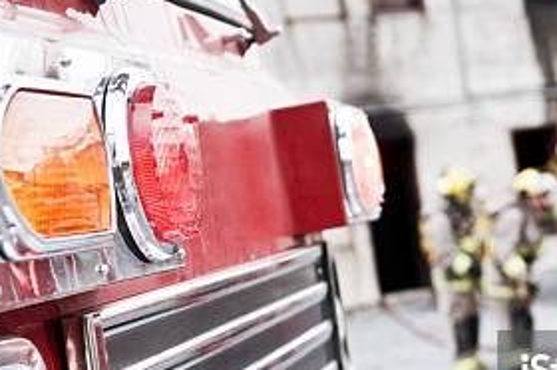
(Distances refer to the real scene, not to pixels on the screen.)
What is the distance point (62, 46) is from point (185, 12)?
31.1 inches

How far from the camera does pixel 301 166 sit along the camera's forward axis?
2.07 metres

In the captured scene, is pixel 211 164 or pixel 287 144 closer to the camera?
pixel 211 164

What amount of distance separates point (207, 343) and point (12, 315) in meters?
0.51

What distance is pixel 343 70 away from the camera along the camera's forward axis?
16184mm

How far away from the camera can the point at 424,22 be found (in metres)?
16.7

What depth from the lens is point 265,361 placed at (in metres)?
1.90

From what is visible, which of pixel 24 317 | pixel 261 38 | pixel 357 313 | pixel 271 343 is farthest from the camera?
pixel 357 313

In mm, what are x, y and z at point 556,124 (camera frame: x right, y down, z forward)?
(4226, -934, 17483)

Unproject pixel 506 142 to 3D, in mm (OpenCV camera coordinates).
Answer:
(3390, -644, 17136)

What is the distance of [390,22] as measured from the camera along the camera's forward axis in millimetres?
16538

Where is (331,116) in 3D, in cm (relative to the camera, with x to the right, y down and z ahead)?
(9, -12, 207)

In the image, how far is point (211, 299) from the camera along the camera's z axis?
1684 millimetres

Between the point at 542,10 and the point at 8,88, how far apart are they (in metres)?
17.2

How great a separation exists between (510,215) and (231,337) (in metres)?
8.45

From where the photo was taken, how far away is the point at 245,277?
1833 mm

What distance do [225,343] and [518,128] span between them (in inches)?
628

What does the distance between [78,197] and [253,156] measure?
881 mm

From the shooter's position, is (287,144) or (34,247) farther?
(287,144)

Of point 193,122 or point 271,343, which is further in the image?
point 271,343

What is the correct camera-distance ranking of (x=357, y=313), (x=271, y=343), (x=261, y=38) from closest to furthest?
(x=271, y=343)
(x=261, y=38)
(x=357, y=313)

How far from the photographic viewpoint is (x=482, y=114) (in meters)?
16.9

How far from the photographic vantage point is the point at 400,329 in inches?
551
